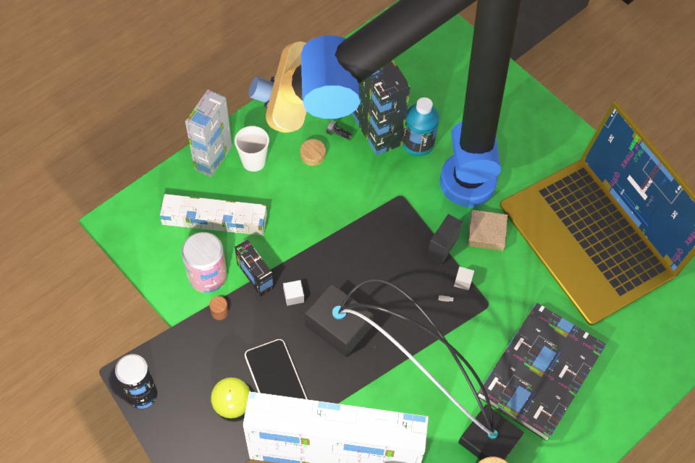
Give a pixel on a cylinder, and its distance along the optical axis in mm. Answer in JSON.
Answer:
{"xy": [218, 307], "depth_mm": 1854}

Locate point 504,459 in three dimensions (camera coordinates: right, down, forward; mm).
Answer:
(269, 389, 1746)

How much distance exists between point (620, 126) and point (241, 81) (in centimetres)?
129.6

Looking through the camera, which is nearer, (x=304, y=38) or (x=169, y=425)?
(x=169, y=425)

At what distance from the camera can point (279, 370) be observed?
72.11 inches

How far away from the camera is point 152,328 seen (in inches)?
99.77

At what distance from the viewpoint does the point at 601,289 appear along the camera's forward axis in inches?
75.75

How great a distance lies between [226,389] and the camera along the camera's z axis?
1753mm

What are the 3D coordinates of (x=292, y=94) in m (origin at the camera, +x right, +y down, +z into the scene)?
(-0.087, -0.215, 1.604)

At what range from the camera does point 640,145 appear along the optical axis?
188.6cm

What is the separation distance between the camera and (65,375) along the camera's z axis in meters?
2.470

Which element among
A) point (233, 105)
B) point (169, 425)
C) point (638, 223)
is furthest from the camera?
point (233, 105)

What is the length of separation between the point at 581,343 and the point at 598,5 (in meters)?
1.529

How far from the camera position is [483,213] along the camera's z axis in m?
1.980

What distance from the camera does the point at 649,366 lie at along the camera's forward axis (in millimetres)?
1867

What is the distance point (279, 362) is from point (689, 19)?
1.880m

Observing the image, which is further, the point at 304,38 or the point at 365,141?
the point at 304,38

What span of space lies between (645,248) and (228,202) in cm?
80.7
